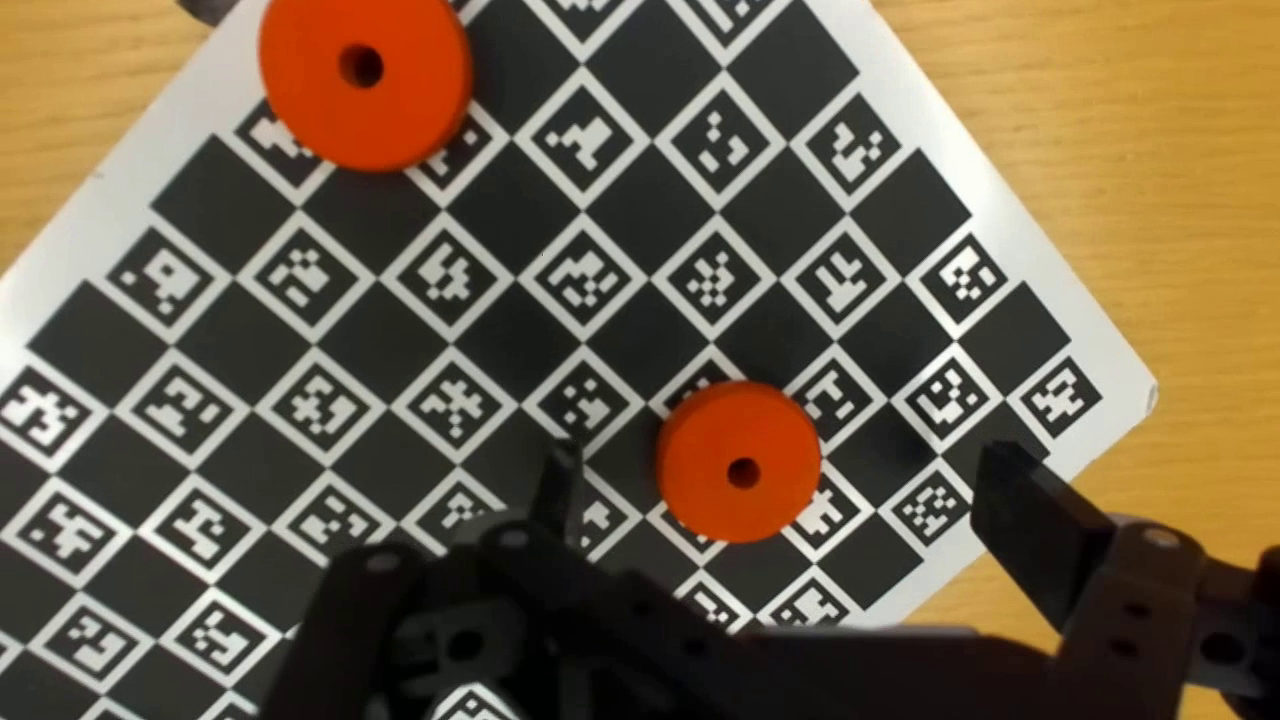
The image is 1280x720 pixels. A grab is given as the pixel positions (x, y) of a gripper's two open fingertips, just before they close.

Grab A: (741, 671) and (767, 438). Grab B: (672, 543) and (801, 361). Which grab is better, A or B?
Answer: B

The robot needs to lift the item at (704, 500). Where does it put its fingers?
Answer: [[619, 512], [850, 393]]

